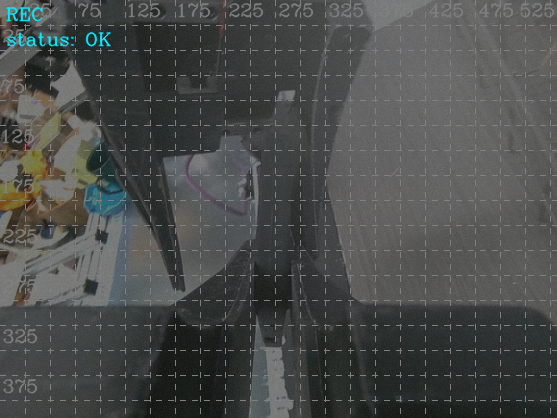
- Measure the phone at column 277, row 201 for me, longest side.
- about 9 centimetres
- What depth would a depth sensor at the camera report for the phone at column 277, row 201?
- about 13 centimetres
